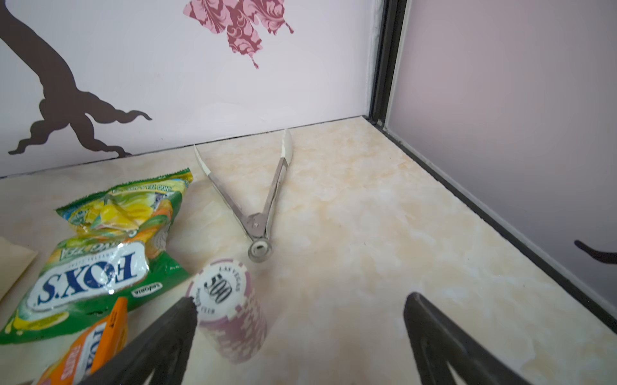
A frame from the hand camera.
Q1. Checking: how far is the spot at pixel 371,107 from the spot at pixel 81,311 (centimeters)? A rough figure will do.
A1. About 56cm

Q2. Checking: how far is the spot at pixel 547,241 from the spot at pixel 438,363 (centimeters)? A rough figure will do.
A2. About 29cm

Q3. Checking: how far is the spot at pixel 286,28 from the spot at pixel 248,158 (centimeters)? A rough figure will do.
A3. About 25cm

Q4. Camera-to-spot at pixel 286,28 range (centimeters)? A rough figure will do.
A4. About 41cm

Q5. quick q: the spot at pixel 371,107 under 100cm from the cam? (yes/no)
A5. Yes

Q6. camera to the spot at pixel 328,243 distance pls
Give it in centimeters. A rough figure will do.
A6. About 24cm

